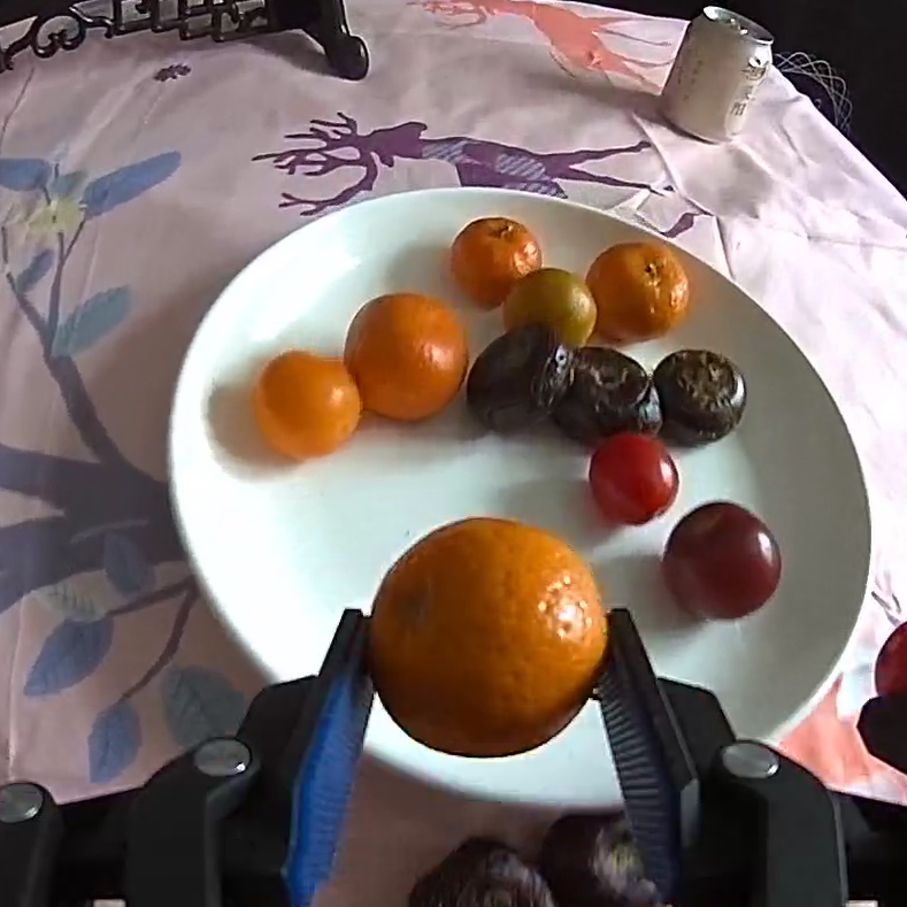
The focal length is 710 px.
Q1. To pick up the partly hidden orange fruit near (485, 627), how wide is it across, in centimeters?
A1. Just about 3.7cm.

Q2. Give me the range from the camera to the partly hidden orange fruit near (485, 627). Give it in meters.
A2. 0.100m from the camera.

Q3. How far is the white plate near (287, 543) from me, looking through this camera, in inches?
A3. 8.5in or so.

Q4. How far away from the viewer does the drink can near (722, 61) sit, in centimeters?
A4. 40.6cm from the camera.

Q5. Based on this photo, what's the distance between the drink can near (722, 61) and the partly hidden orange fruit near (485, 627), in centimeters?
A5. Roughly 44.7cm in a straight line.

